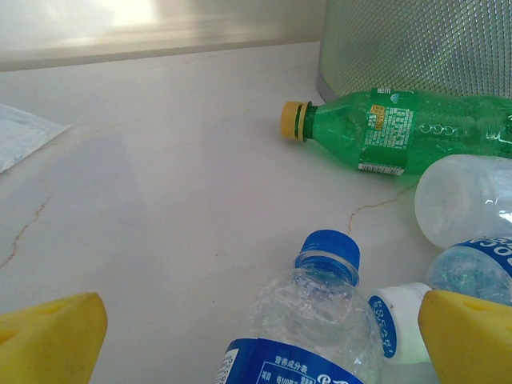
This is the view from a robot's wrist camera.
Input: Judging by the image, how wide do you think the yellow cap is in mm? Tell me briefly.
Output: Probably around 17 mm.
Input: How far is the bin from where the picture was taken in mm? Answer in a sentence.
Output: The bin sits about 213 mm away.
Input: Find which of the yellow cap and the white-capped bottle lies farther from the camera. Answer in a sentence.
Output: The yellow cap is more distant.
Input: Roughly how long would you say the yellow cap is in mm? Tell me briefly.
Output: Around 28 mm long.
